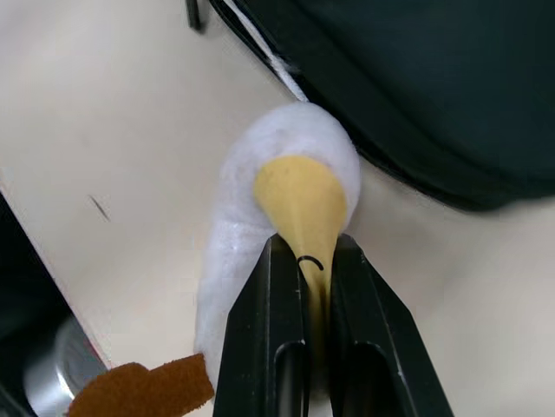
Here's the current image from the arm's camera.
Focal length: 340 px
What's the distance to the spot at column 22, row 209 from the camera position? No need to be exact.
17 cm
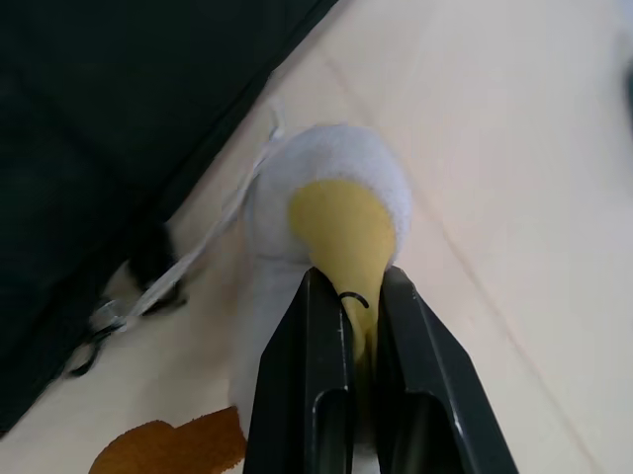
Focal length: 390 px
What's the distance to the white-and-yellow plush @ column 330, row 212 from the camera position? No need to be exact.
8 cm
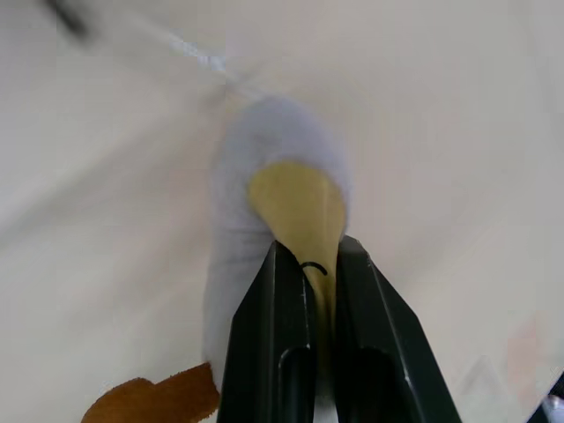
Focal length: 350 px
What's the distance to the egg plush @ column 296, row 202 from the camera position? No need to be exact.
8 cm
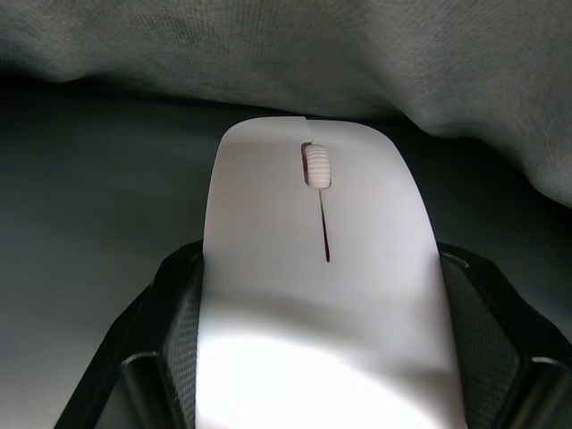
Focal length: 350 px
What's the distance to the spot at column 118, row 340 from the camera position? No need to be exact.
6 cm
